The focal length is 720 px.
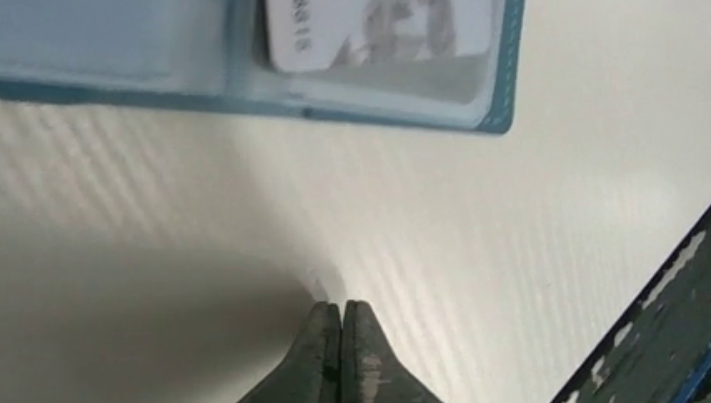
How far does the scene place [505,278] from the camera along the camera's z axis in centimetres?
19.4

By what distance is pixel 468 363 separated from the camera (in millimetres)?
189

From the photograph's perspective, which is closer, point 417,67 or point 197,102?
point 197,102

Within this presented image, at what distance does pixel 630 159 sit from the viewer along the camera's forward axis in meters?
0.23

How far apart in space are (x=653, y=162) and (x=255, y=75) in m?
0.16

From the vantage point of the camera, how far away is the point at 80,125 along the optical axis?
0.11 meters

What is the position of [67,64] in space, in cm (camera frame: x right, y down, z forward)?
(-4.2, -2.0, 10.6)

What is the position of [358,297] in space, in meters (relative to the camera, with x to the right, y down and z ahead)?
(0.001, 0.021, 0.158)

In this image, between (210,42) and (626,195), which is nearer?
(210,42)

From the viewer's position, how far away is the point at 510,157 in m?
0.18

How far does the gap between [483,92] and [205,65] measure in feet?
0.25

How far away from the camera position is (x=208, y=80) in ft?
0.40

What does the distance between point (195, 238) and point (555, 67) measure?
0.11 m

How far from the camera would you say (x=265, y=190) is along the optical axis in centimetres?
13.6

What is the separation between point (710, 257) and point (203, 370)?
22.6 cm

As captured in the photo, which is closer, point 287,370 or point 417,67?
point 287,370

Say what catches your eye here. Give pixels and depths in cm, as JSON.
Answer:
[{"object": "white table", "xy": [52, 245], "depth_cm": 11.1}]

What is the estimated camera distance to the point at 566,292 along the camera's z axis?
0.22 metres
